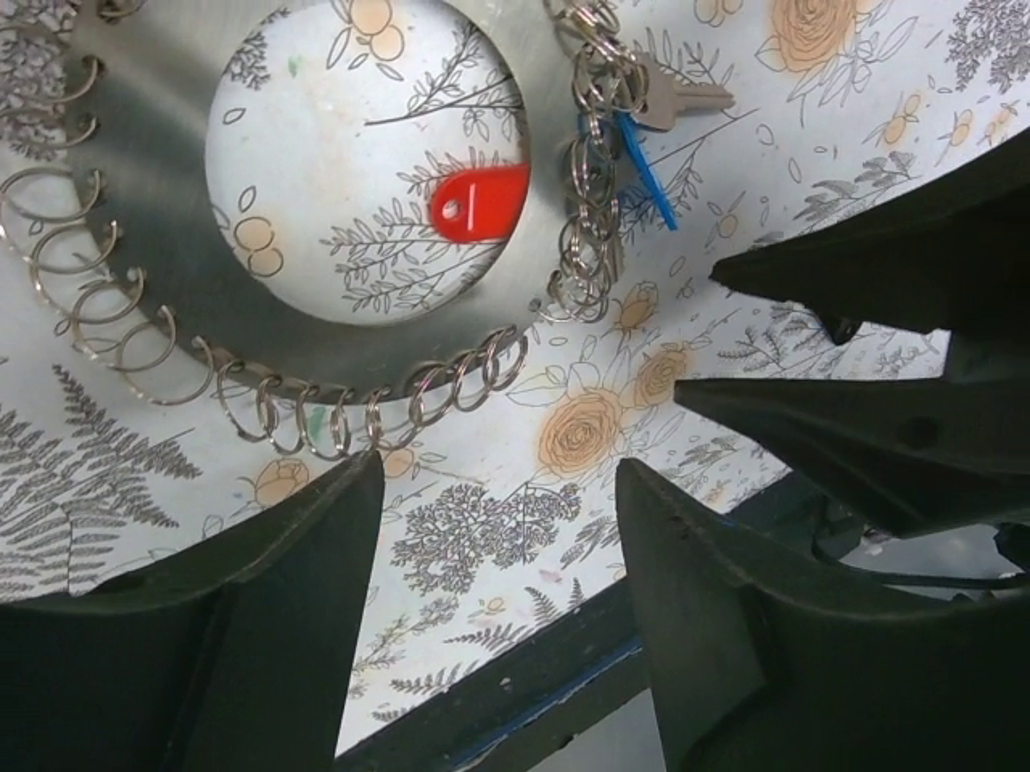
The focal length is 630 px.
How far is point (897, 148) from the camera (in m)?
0.262
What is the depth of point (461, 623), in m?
0.281
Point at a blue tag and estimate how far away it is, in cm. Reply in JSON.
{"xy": [628, 127], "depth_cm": 19.0}
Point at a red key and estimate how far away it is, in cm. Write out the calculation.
Pixel: (477, 205)
Opposite edges: (477, 169), (484, 241)
Apparent span = √((484 − 477)² + (241 − 169)²) = 72 px
True span ≈ 2.1 cm
Distance from the camera = focal length × true span ÷ apparent span = 630 × 2.1 ÷ 72 = 18.4 cm
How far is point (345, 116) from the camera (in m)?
0.159
